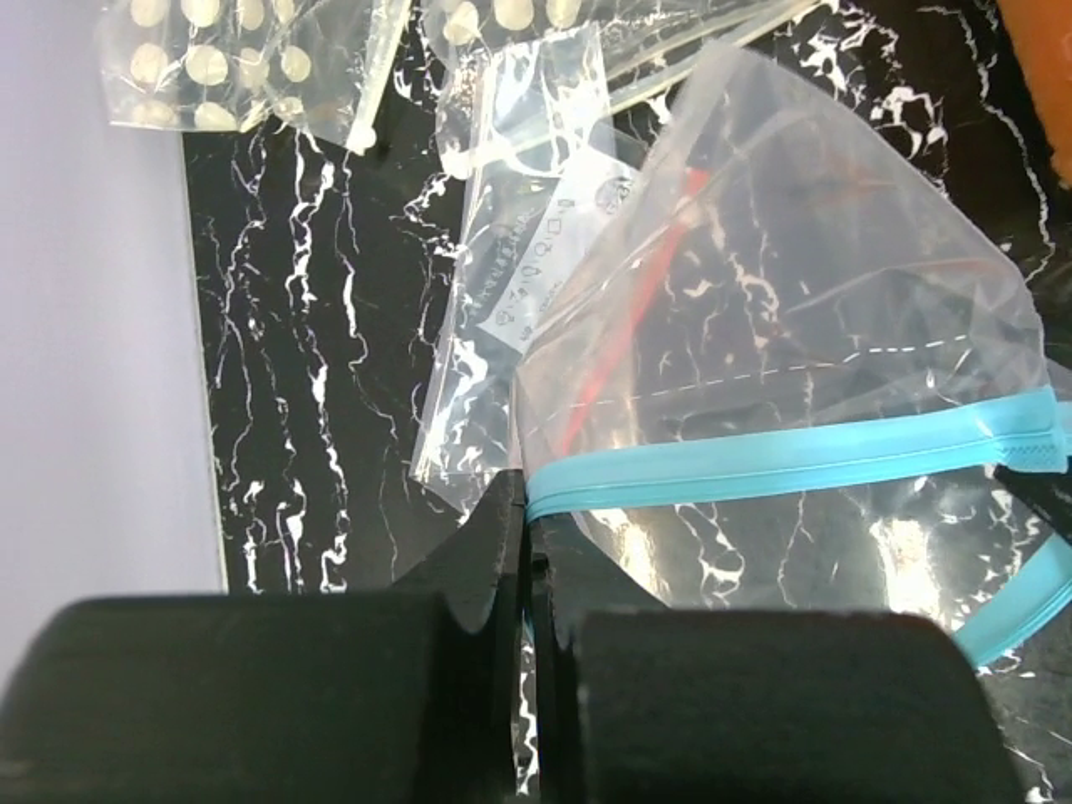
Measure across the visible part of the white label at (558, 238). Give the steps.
True size ≈ 13.7 cm
Edge pixels: (497, 337), (609, 158)
Size in the image = sqrt((609 - 497)^2 + (337 - 158)^2) = 211 px
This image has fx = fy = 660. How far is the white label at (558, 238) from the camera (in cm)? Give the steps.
Depth = focal length * true size / size in the image = 660 * 13.7 / 211 = 42.9 cm
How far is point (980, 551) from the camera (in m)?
0.353
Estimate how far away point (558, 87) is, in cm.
40.1
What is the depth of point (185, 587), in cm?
52.2
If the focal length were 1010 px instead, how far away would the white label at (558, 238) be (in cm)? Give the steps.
Depth = focal length * true size / size in the image = 1010 * 13.7 / 211 = 65.6 cm
